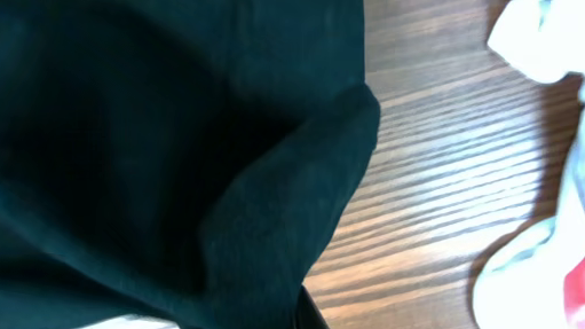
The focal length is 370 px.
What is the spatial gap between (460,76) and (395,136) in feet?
0.173

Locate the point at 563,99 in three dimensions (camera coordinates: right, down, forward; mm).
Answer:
(169, -41, 235)

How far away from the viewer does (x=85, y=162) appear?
225mm

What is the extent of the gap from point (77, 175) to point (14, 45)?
82mm

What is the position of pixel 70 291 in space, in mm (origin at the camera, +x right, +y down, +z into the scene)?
(-150, 86, 244)

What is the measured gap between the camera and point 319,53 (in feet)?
0.703

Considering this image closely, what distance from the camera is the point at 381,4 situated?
21.3 centimetres

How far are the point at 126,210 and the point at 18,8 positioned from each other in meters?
0.129

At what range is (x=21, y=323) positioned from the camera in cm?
25.3

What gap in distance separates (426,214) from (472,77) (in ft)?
0.305

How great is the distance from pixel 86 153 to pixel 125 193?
34 millimetres

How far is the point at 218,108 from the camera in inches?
8.78

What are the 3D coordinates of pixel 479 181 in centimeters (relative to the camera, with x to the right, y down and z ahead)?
(12.3, 1.1, 24.9)

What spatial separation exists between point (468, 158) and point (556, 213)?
72 millimetres

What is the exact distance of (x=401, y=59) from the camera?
0.223 metres

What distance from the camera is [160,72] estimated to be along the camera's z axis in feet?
0.709

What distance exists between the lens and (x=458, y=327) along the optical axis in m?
0.284

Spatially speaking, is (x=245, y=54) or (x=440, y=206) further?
(x=440, y=206)

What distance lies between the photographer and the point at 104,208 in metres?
0.230

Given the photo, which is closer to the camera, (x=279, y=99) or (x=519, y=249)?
(x=279, y=99)

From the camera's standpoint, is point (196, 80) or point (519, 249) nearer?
point (196, 80)
